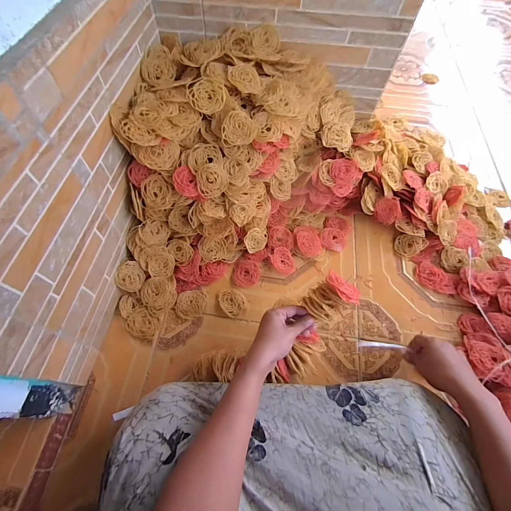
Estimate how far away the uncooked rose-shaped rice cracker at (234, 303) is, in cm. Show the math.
Opposite edges: (218, 303), (247, 303)
True size ≈ 6.2 cm
Size in the image = 247 - 218 = 29 px
Focal length ≈ 290 px
Depth = focal length × true size / size in the image = 290 × 6.2 / 29 = 62.0 cm
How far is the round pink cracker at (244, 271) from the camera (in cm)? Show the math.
Opposite edges: (246, 258), (246, 288)
True size ≈ 6.7 cm
Size in the image = 288 - 258 = 30 px
Depth = focal length × true size / size in the image = 290 × 6.7 / 30 = 64.8 cm
